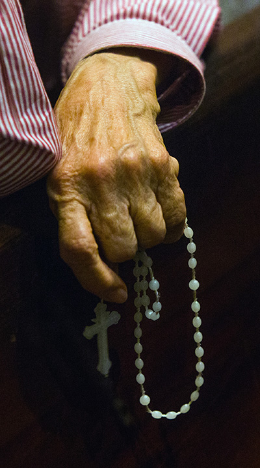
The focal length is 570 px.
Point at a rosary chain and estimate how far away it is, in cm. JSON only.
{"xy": [155, 316], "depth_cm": 34.5}
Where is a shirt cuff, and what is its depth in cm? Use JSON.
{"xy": [155, 40], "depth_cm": 36.0}
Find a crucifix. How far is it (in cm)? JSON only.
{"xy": [102, 334], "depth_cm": 36.5}
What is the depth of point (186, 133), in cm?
42.7
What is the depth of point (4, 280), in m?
0.32
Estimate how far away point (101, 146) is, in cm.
28.7
